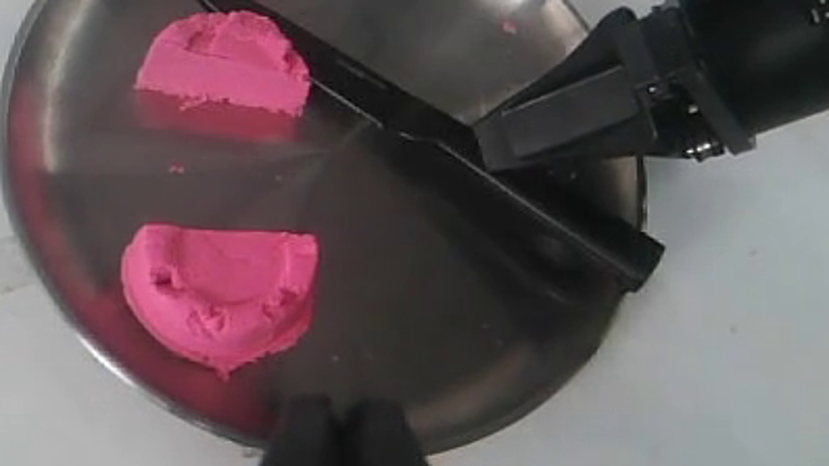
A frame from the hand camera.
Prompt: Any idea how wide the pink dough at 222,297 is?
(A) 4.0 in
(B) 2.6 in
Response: B

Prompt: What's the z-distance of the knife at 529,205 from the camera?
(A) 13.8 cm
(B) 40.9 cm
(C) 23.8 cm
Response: B

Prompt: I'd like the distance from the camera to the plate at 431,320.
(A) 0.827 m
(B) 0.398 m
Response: B

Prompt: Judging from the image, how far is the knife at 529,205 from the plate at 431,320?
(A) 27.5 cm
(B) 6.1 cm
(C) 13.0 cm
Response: B

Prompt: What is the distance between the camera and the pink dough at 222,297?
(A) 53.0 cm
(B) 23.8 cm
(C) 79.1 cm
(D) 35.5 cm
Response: D

